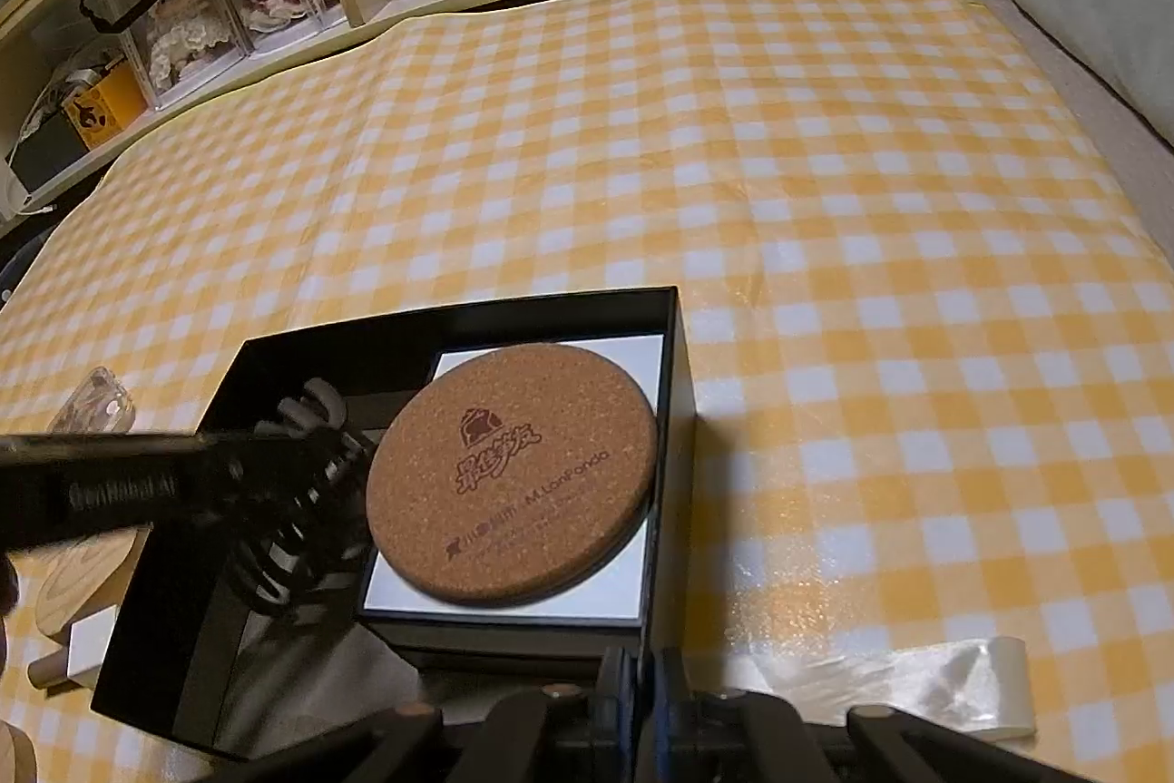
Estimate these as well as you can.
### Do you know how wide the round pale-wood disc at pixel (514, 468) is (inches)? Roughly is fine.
4 inches.

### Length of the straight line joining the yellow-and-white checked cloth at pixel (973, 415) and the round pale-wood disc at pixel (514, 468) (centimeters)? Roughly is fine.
18 centimeters.

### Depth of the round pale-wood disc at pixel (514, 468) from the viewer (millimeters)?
200 millimeters.

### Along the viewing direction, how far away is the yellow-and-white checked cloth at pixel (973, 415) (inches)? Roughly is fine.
10 inches.

